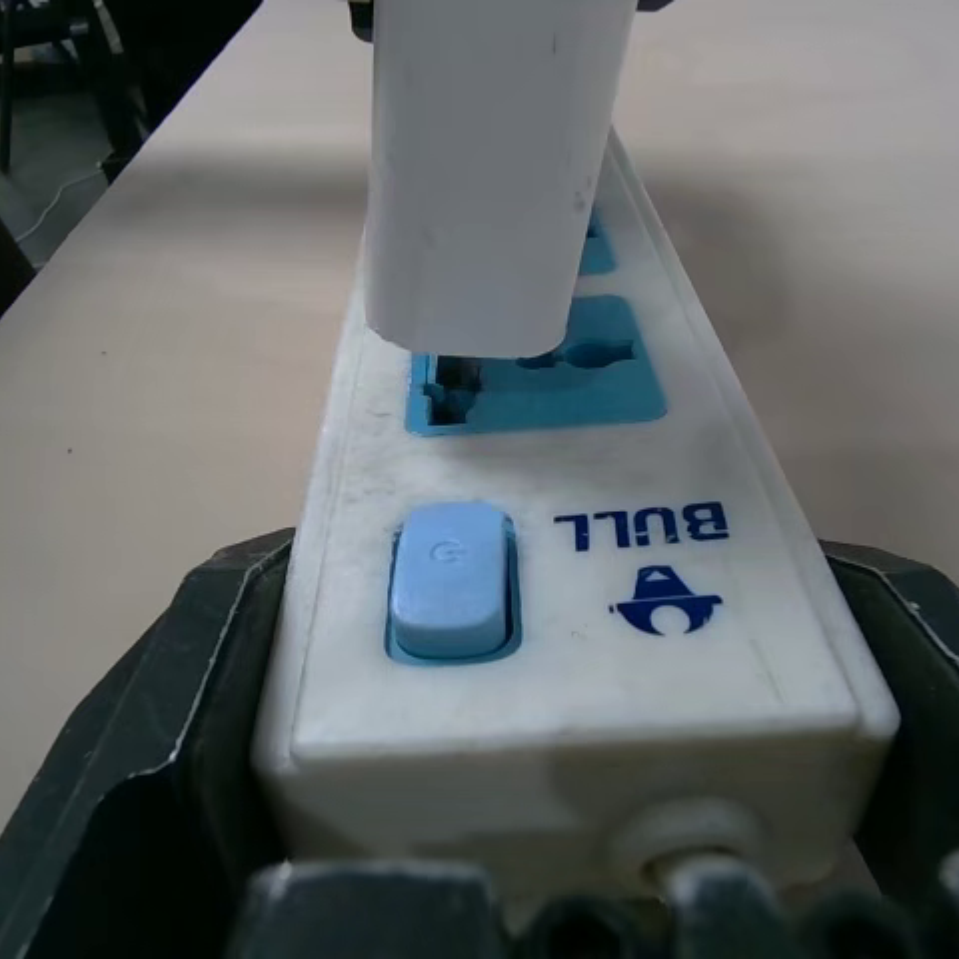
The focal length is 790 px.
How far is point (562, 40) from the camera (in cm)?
6.5
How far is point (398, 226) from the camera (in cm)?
7.4
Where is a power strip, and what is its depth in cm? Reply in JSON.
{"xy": [688, 700], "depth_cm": 6.3}
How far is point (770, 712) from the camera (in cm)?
6.2
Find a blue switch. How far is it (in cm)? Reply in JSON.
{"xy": [454, 588], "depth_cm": 6.9}
